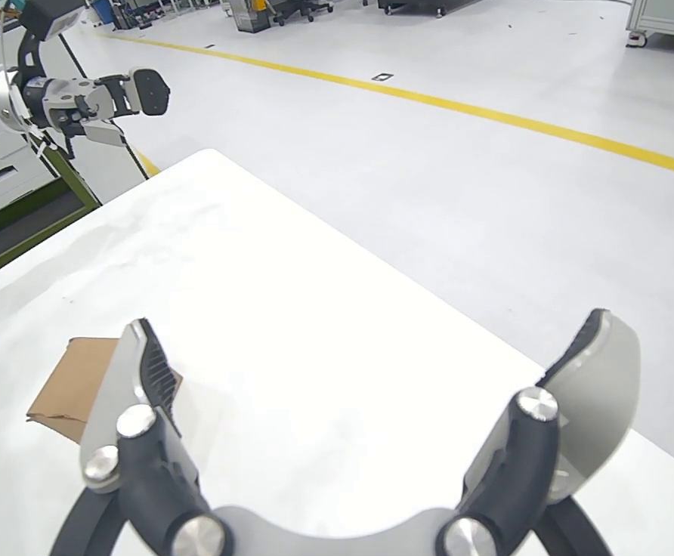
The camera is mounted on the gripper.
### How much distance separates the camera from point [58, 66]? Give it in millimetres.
The camera is 1267 millimetres from point [58, 66].

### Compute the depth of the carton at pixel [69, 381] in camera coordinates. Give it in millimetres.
Estimated at 325 millimetres.

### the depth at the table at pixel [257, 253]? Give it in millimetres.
Around 503 millimetres.

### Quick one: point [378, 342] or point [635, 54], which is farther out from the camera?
It's point [635, 54].

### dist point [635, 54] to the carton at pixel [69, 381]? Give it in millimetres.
About 3044 millimetres apart.

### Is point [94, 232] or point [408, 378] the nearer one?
Point [408, 378] sits closer.

